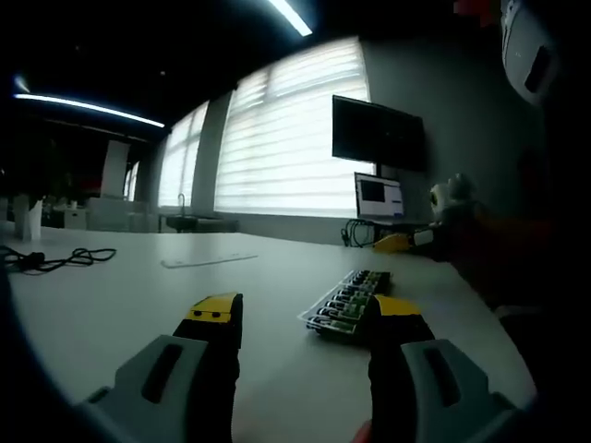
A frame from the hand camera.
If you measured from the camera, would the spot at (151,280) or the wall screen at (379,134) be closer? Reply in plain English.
The spot at (151,280) is nearer the lens.

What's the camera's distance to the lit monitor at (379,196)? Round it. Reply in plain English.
Estimated at 105 cm.

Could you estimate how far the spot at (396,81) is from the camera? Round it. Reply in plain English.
116 cm from the camera.

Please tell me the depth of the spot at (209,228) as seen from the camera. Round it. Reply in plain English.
Close to 180 cm.

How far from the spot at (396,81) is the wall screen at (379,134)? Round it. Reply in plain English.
About 65 cm.

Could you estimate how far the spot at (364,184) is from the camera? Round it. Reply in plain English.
The camera is 103 cm from the spot at (364,184).

